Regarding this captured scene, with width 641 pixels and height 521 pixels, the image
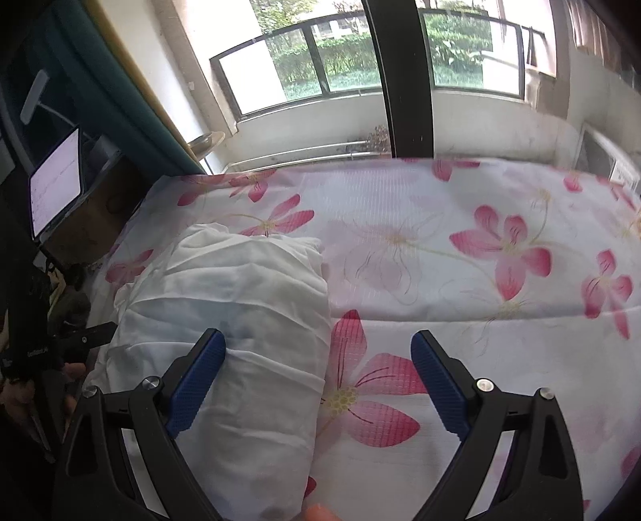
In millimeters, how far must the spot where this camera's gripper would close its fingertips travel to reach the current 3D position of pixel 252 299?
41

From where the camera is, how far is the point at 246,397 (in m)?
0.101

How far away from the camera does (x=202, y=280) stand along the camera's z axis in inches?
5.36

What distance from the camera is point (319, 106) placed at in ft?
4.777

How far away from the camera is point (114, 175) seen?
34.0 centimetres

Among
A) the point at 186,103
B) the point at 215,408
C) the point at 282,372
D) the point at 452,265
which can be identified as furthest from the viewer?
the point at 186,103

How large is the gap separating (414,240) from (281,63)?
1.813 metres

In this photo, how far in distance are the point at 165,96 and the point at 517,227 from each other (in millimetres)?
1850

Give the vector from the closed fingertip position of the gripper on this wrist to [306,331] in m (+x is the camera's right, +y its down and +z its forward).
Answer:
(-0.008, 0.000, 0.005)

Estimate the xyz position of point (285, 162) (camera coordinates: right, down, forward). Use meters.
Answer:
(-0.263, -0.809, 1.813)

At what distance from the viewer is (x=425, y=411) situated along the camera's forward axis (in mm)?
122

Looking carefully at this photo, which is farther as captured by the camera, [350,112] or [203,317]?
[350,112]

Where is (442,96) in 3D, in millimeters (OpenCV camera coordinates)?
(796, -1090, 1162)

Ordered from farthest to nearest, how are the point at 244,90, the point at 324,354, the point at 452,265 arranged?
1. the point at 244,90
2. the point at 452,265
3. the point at 324,354

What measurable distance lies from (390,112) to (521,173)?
21.5 cm

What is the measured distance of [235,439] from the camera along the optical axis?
0.089 m

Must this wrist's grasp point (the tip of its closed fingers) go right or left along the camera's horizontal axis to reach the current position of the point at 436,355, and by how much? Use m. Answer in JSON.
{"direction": "right", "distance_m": 0.047}

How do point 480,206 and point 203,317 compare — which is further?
point 480,206

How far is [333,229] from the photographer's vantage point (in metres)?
0.243

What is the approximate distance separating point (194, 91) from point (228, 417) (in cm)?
204.0

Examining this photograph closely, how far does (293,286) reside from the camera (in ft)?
0.450

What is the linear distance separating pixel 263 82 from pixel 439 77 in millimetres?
1262

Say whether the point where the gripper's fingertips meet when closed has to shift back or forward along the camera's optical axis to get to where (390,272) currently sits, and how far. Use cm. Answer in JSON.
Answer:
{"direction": "forward", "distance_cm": 6.4}

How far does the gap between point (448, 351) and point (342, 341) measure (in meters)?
0.074

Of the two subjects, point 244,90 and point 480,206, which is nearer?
point 480,206

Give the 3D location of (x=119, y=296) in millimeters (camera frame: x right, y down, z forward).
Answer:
(-282, 43, 265)

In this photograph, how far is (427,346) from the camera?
96 millimetres
